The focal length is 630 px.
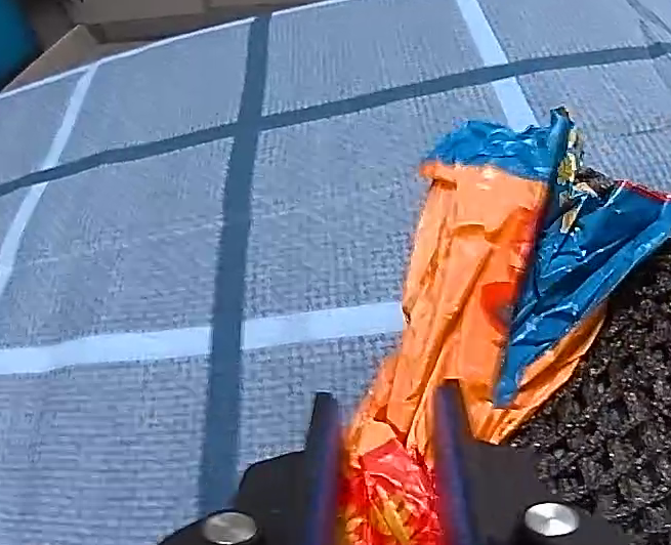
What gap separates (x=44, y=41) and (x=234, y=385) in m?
1.814

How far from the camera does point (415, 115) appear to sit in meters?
0.234

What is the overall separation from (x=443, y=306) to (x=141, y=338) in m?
0.107

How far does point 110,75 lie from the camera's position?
1.076 ft

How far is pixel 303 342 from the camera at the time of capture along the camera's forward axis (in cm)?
18.0

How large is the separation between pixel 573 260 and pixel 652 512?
0.057m

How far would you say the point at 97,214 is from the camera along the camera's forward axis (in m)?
0.244

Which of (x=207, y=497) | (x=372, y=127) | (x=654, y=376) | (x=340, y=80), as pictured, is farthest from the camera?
(x=340, y=80)

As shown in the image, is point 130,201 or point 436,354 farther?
point 130,201

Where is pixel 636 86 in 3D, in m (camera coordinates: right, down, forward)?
(0.115, -0.071, 0.215)

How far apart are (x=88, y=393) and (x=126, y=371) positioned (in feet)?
0.048

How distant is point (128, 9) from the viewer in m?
1.513

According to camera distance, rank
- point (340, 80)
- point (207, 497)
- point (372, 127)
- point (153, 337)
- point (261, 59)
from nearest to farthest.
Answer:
point (207, 497)
point (153, 337)
point (372, 127)
point (340, 80)
point (261, 59)

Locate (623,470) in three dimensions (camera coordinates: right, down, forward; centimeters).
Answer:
(5.6, 4.0, 11.2)

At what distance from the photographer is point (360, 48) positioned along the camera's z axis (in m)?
0.277

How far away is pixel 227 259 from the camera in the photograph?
0.209 meters

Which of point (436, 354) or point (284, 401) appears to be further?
point (284, 401)

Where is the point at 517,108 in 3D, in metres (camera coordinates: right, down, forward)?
(0.067, -0.060, 0.221)

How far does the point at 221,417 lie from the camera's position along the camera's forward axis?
170mm

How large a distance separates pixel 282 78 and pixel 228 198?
0.079 meters

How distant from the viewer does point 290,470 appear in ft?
0.304

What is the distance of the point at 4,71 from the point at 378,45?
1579 mm

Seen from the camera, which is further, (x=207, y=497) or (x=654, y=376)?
(x=207, y=497)
